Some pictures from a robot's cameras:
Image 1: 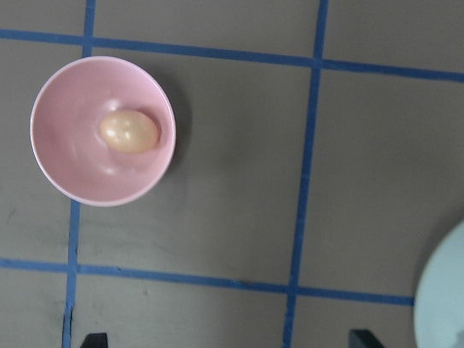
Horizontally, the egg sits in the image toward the left.
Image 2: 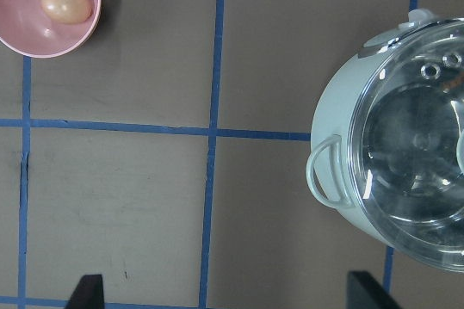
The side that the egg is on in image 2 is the left.
